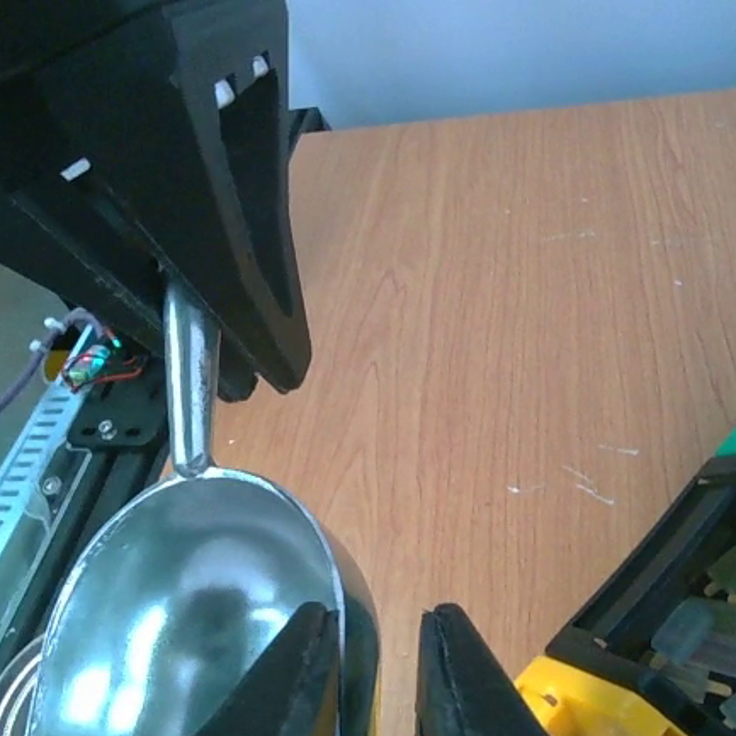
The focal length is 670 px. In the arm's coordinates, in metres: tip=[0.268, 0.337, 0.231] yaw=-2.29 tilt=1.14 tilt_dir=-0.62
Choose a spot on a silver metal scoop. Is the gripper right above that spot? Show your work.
Silver metal scoop: pixel (194, 577)
Where the gripper would land: (385, 642)
Error right in the picture: about -0.039 m
Error up in the picture: about 0.019 m
Picture right, in the arm's axes = (cos(yaw), sin(yaw)) = (cos(-2.29), sin(-2.29)) = (-0.659, -0.752)
Picture up, in the arm's axes = (-sin(yaw), cos(yaw)) = (0.752, -0.659)
Move = error right * picture right + error up * picture up = -0.039 * (-0.659, -0.752) + 0.019 * (0.752, -0.659) = (0.040, 0.017) m
New position = tip + move = (0.268, 0.337) + (0.040, 0.017) = (0.308, 0.354) m
Length of the move = sqrt(0.040^2 + 0.017^2) = 0.043 m
Lined up (within 0.02 m)? 0.043 >= 0.02, so no
